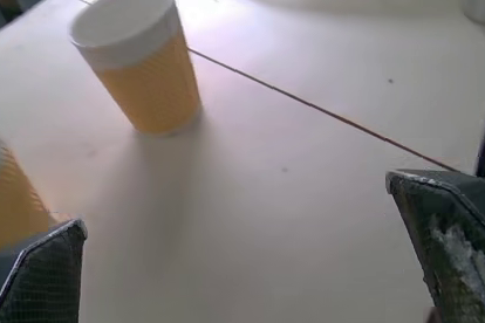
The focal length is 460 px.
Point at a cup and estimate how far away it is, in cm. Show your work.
Position in the image: (129, 35)
Edge pixels: (96, 72), (186, 49)
Size in pixels = sqrt((186 - 96)^2 + (72 - 49)^2) = 93 px
Physical size ≈ 6.0 cm
Depth = focal length * physical size / size in pixels = 460 * 6.0 / 93 = 29.7 cm
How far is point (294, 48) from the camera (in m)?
0.362
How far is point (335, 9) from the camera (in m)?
0.382
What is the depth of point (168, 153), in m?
0.323
